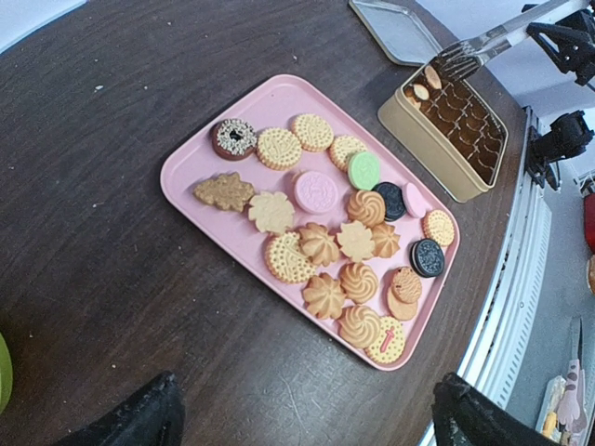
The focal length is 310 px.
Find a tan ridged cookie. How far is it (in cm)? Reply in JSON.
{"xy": [280, 146], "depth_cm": 31.0}
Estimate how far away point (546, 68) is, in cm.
56.4
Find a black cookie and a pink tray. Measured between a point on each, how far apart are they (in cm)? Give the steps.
Black cookie: pixel (391, 192), depth ≈ 34.6 cm
Pink tray: pixel (285, 97), depth ≈ 34.7 cm
Gap in the image plane ≈ 16.7 cm
Depth gap = 34.7 - 34.6 = 0.1 cm
Total distance = sqrt(gap in the image plane^2 + depth gap^2) = sqrt(16.7^2 + 0.1^2) = 16.7 cm
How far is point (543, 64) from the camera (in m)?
0.562
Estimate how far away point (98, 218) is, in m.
0.236
